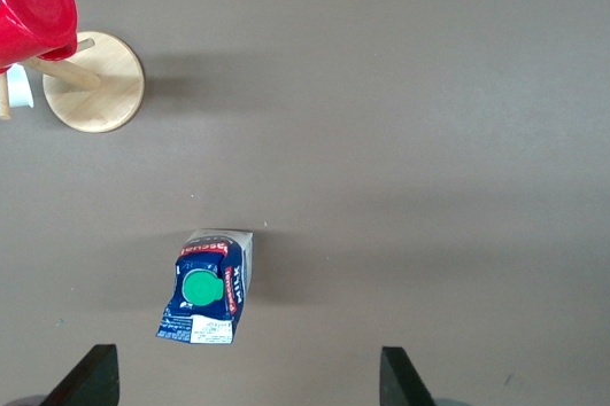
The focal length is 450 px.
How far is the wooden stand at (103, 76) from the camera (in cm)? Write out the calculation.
Physical size ≈ 12.3 cm
Endpoints: (66, 123), (128, 47)
Size in pixels = √((128 - 66)² + (123 - 47)²) = 98 px
Depth = focal length × physical size / size in pixels = 450 × 12.3 / 98 = 56.5 cm
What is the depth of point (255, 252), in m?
0.59
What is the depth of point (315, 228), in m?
0.59
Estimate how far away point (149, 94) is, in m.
0.57
